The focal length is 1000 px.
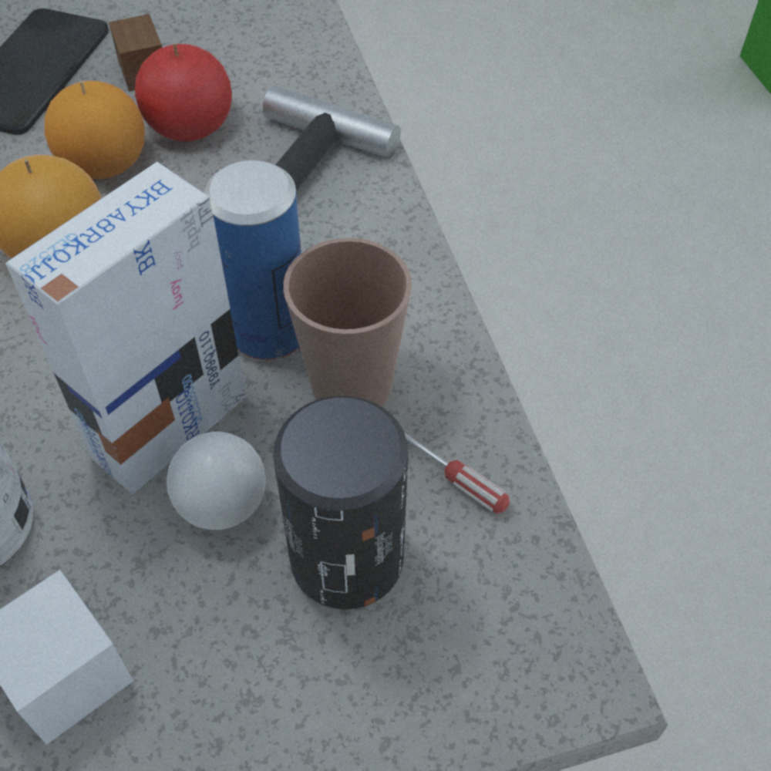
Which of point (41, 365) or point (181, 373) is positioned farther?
point (41, 365)

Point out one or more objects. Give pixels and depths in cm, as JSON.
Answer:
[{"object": "screwdriver", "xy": [469, 482], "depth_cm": 60.2}, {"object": "block", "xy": [133, 45], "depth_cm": 81.6}]

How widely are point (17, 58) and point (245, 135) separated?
0.716ft

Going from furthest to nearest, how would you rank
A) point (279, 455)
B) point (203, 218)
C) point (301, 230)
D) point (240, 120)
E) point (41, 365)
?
point (240, 120)
point (301, 230)
point (41, 365)
point (203, 218)
point (279, 455)

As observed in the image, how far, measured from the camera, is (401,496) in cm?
49.9

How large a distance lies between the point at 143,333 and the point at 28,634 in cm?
16.3

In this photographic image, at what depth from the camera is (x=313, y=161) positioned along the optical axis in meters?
0.765

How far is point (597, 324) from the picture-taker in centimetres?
166.8

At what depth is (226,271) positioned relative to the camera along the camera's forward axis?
1.991 feet

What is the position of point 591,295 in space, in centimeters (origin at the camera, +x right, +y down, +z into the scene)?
(35.0, -15.3, 170.5)

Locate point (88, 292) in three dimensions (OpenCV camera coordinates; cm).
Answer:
(-14.2, -4.4, 48.0)

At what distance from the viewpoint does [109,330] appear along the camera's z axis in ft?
1.668

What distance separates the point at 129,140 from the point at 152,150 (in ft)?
0.177

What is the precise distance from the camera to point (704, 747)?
1260mm

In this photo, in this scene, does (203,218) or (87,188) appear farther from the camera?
(87,188)

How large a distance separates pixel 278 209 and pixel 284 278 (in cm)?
4.0

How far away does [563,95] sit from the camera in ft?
6.628

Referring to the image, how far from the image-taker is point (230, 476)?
0.559 m
